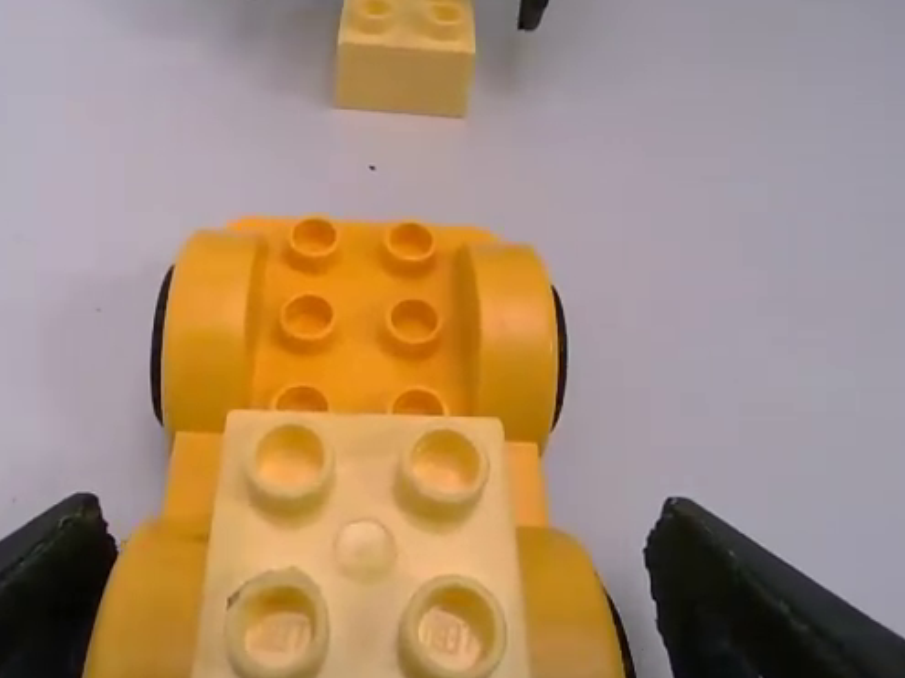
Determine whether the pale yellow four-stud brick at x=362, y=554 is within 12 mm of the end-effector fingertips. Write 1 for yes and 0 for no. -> 0
